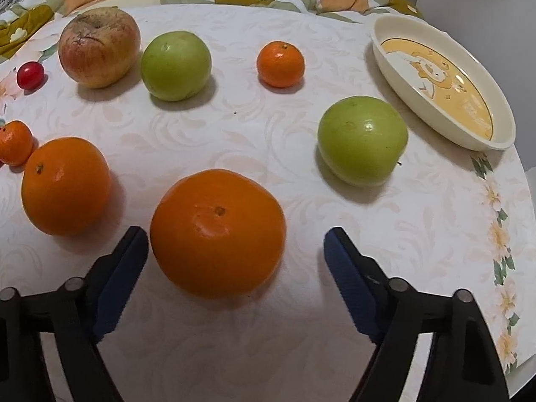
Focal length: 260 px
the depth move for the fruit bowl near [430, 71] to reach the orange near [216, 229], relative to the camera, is closer
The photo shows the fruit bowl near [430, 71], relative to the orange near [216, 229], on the right.
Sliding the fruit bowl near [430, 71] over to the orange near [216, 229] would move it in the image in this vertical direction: down.
